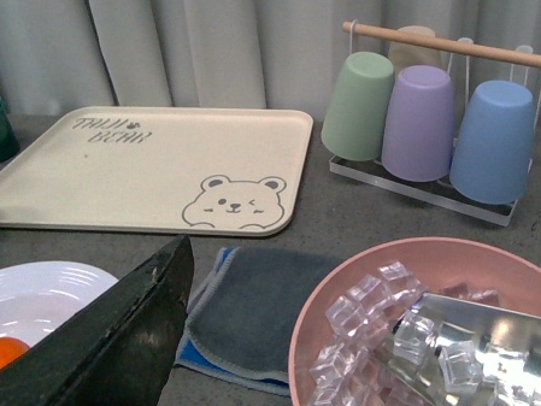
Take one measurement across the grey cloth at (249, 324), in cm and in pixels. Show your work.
Physical span ≈ 12.8 cm
Endpoints: (230, 381), (276, 248)
Span in pixels = √((276 - 230)² + (381 - 248)²) = 141 px
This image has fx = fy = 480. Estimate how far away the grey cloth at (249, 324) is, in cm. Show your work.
Distance from the camera = focal length · physical span / span in pixels = 480 · 12.8 / 141 = 43.6 cm
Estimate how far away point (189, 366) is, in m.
0.380
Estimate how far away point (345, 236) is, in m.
0.518
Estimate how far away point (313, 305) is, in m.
0.319
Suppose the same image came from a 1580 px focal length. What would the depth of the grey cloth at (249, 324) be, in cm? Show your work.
Distance from the camera = focal length · physical span / span in pixels = 1580 · 12.8 / 141 = 143.4 cm
